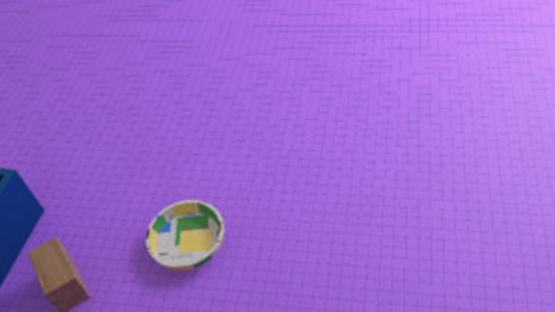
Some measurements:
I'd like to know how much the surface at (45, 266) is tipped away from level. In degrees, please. 0°
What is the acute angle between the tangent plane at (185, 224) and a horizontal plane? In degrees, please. 0°
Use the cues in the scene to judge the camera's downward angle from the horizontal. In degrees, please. 49°
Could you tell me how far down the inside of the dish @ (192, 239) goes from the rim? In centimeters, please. 1.4 centimetres
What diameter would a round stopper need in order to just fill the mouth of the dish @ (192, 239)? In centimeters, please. 7.5 centimetres
